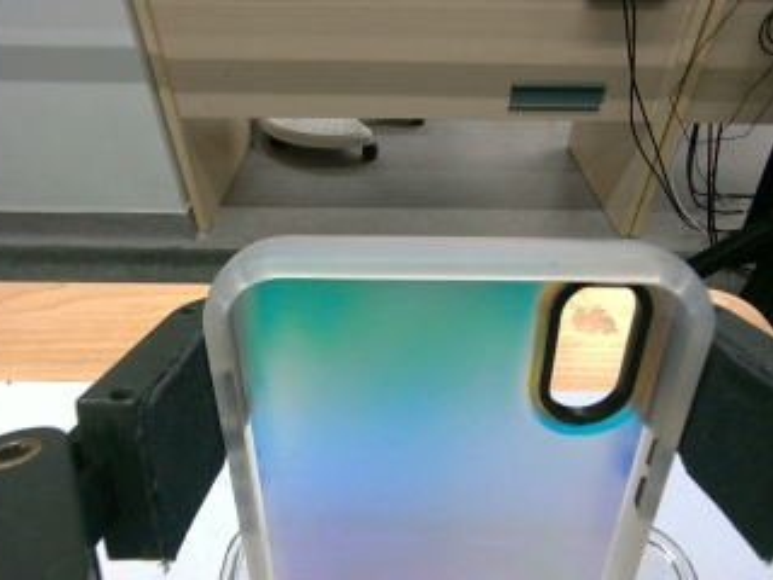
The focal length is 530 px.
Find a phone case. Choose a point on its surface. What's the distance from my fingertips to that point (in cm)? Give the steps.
Where the fingertips would meet: at (438, 320), depth ≈ 11.2 cm
Phone case: at (414, 474), depth ≈ 8.8 cm
Forward = object depth − fingertip depth = 8.8 − 11.2 = -2.4 cm
Right of the fingertips ≈ -0.6 cm
Down from the fingertips ≈ 2.5 cm
Total distance = √(forward² + right² + down²) = √((-2.4)² + (-0.6)² + 2.5²) = 3.5 cm
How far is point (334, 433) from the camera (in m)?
0.084
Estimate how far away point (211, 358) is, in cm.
7.4
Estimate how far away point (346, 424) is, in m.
0.083
